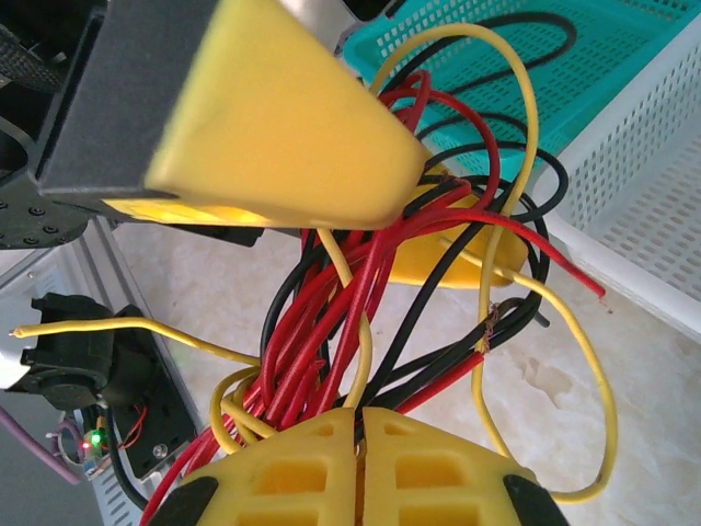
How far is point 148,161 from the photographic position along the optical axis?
0.206 feet

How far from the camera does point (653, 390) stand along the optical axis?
339 mm

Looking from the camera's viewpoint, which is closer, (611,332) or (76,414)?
(611,332)

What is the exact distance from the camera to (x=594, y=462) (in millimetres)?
329

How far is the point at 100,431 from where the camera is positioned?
0.460 m

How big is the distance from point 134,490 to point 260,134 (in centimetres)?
45.4

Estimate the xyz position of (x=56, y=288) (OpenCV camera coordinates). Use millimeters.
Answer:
(-408, 29, 591)

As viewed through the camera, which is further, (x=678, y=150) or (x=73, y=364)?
(x=678, y=150)

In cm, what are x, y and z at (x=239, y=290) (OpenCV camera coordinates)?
(-12.9, 2.7, 50.1)

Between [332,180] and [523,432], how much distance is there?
35.3 centimetres

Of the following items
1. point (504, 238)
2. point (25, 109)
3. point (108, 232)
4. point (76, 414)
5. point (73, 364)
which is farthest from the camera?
point (108, 232)

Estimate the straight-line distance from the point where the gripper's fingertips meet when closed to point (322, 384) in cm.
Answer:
1.6

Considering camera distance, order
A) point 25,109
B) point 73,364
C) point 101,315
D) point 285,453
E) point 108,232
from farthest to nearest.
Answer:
point 108,232
point 101,315
point 73,364
point 25,109
point 285,453

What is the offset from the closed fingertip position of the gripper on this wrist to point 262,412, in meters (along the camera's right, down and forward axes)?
(-0.023, 0.001, 0.016)

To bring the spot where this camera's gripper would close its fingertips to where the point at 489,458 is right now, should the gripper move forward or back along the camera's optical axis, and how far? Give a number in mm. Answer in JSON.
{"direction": "back", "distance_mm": 25}

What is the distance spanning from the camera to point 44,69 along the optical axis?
15.3cm

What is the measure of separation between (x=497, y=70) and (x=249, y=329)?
1.423 feet

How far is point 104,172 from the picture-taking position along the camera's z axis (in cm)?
7.0

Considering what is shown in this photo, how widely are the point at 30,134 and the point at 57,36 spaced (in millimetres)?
51

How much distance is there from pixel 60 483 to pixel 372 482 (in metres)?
0.545

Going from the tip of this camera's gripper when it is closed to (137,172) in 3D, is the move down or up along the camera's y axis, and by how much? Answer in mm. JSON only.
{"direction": "up", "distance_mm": 50}

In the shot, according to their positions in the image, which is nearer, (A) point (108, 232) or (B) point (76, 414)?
(B) point (76, 414)

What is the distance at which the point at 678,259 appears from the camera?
37.1 centimetres

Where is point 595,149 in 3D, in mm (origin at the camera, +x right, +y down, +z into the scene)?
(197, -95, 344)

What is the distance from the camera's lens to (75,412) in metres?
0.490

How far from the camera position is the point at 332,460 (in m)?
0.068

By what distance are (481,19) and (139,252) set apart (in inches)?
21.27
